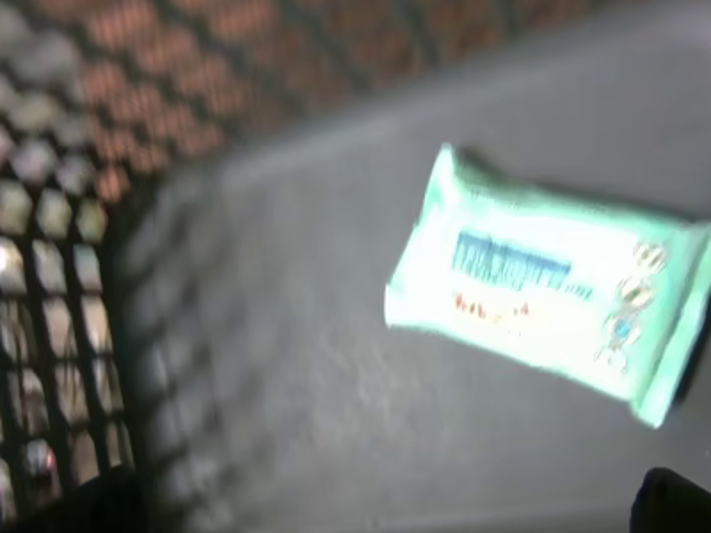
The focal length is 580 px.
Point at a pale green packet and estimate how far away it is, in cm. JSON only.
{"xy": [564, 279], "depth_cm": 26.2}
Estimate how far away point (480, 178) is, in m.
0.28
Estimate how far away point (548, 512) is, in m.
0.27
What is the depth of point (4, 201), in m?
0.26
